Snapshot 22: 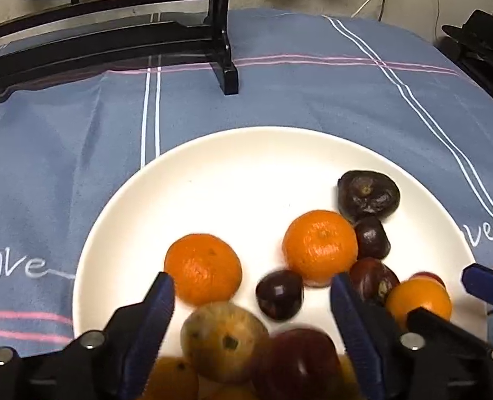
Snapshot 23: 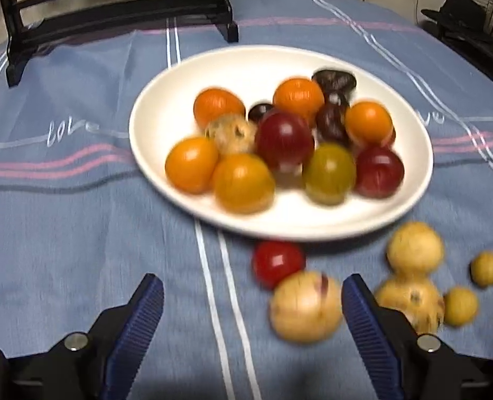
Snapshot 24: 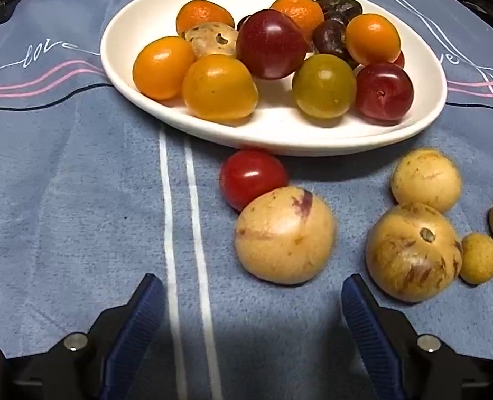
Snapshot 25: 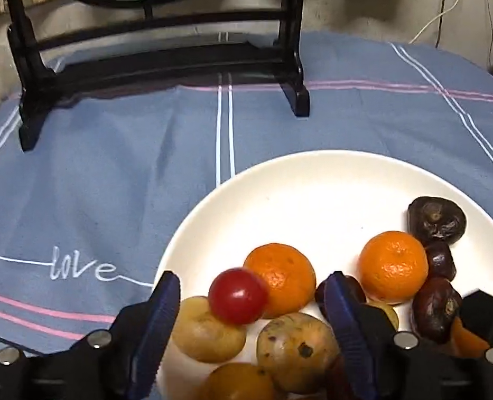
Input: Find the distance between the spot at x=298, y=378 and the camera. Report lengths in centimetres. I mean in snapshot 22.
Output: 11.7
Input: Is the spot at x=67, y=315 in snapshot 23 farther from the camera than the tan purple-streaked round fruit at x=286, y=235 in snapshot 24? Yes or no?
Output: yes
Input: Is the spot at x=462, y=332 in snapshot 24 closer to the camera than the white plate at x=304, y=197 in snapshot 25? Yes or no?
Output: yes
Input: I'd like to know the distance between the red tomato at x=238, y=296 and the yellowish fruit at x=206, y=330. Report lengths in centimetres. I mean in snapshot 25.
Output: 2.6
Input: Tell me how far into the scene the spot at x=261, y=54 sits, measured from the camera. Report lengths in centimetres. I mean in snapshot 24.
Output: 16.4
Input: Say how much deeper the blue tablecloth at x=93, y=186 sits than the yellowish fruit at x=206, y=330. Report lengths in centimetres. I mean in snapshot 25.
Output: 11.7
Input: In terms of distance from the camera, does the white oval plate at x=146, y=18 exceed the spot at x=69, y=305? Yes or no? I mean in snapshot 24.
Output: yes
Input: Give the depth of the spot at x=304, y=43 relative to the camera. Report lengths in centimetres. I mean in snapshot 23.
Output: 43.1
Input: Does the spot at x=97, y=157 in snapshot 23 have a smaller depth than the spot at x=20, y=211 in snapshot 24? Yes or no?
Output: no
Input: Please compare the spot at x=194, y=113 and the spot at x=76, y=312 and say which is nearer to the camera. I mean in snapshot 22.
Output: spot at x=76, y=312
